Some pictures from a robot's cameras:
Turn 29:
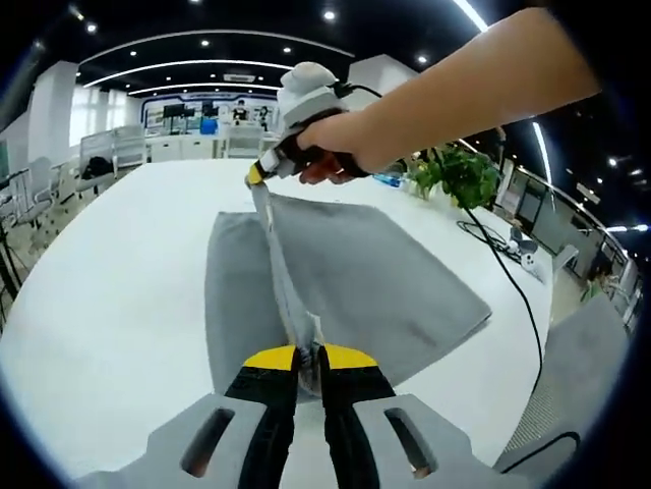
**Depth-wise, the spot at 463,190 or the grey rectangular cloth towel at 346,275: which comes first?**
grey rectangular cloth towel at 346,275

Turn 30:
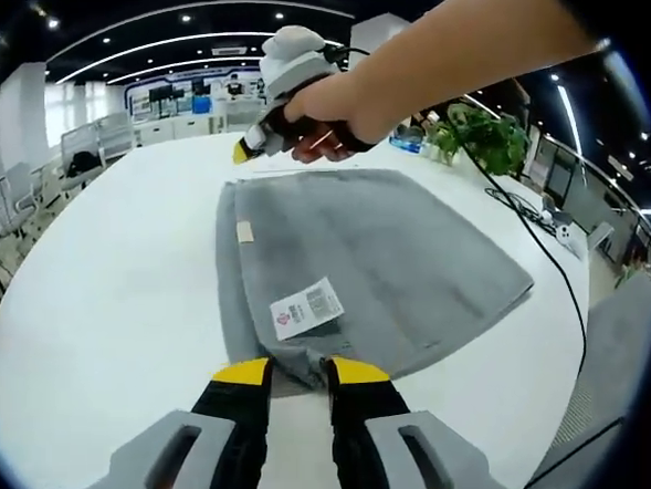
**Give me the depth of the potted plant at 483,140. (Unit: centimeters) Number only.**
60.8

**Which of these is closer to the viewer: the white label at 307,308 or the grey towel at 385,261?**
white label

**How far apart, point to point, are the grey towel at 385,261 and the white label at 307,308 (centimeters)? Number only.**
11.0

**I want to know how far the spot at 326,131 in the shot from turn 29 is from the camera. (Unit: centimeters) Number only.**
18.6

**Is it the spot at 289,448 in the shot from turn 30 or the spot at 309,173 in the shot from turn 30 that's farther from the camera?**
spot at 309,173 in the shot from turn 30

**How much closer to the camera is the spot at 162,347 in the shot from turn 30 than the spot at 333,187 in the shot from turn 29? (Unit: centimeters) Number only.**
56.4

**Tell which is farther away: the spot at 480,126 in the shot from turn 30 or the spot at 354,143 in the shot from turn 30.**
spot at 480,126 in the shot from turn 30

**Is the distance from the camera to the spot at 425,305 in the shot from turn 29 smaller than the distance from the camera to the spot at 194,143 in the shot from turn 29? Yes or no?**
Yes.

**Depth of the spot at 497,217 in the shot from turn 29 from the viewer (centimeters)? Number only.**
127.0

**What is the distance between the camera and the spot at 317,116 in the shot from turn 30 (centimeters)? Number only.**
18.0

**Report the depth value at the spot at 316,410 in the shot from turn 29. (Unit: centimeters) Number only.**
12.8

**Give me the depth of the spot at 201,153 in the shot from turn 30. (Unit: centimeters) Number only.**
55.8

